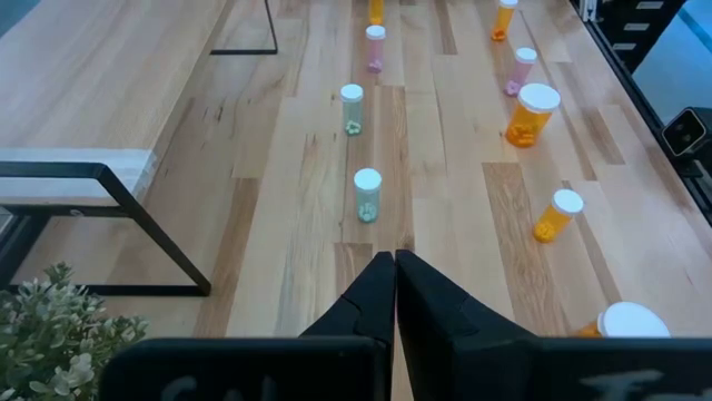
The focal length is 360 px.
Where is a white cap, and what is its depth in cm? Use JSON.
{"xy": [626, 321], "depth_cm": 26.5}
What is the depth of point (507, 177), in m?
0.428
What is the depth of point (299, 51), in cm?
57.7
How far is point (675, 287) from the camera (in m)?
0.347
